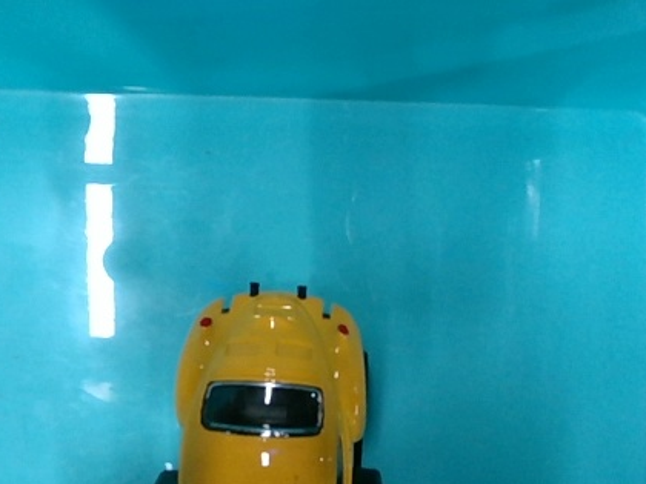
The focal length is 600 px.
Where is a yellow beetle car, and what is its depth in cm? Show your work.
Pixel: (271, 377)
Edges: (180, 461), (354, 461)
Span in the image = 354 - 180 = 174 px
True span ≈ 3.9 cm
Depth = focal length × true span / span in the image = 600 × 3.9 / 174 = 13.4 cm
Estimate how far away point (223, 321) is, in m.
0.144
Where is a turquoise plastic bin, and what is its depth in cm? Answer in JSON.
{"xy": [500, 125], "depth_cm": 18.3}
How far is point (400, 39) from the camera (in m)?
0.136
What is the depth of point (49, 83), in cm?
16.4
